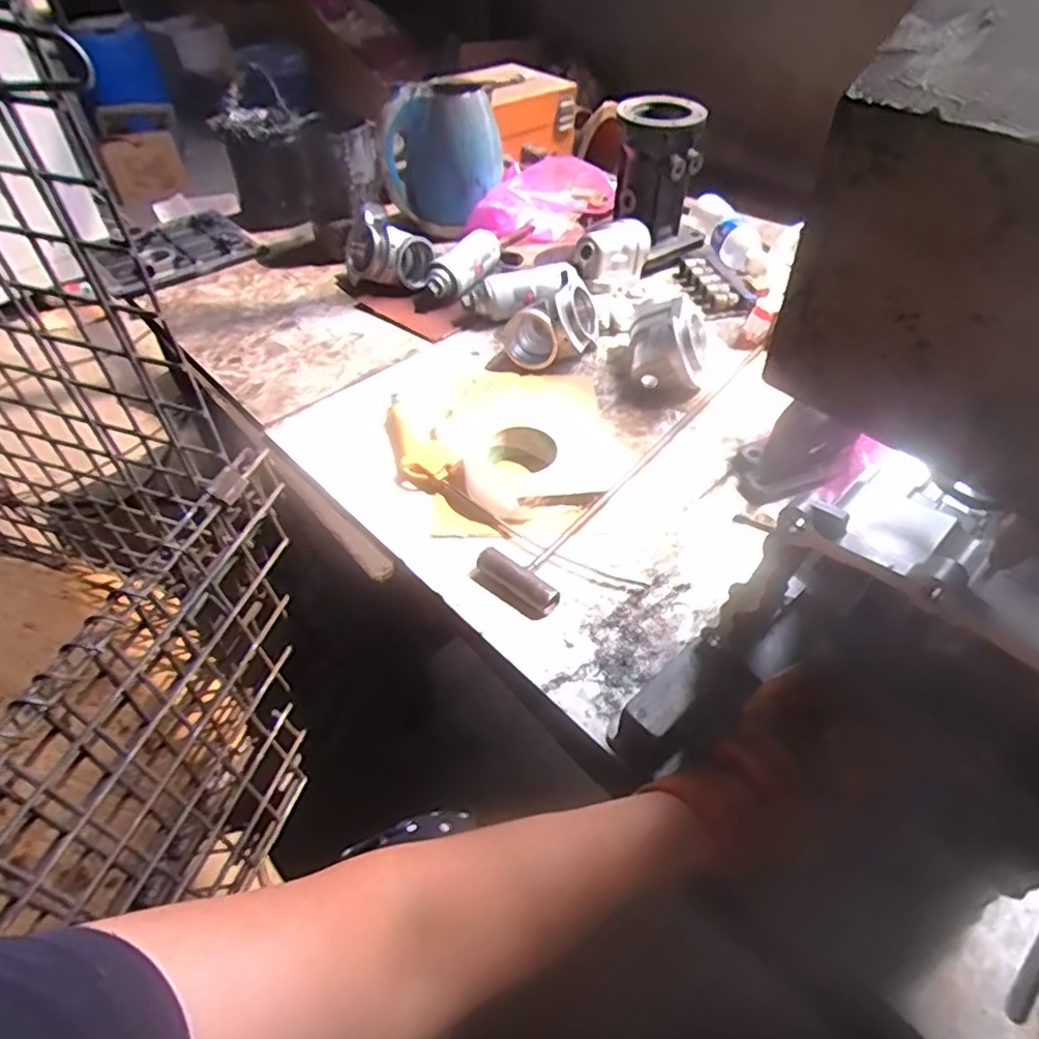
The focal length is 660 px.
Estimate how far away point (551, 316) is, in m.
0.82
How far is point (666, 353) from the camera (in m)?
0.77
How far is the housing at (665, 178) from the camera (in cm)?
100.4
